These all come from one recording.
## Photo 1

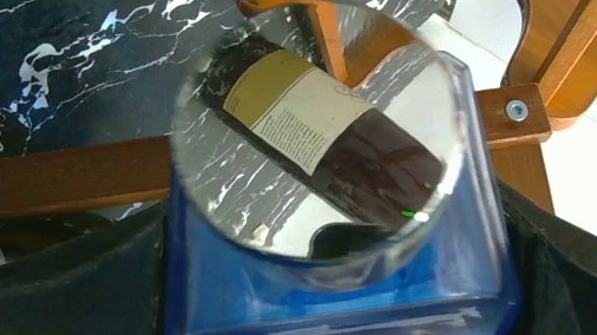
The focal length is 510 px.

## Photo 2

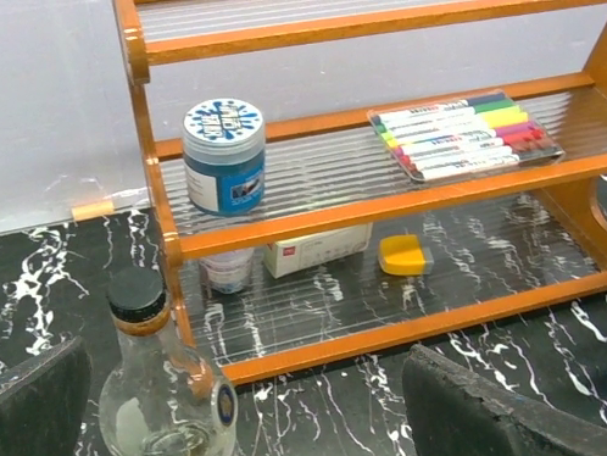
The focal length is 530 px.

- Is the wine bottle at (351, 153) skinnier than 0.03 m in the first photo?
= yep
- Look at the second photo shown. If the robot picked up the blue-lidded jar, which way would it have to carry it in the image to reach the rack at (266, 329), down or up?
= down
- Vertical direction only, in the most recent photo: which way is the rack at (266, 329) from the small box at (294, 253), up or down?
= down
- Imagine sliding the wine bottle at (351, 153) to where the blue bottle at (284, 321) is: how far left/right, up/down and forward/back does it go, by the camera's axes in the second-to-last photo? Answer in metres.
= left 0.011, down 0.027 and back 0.009
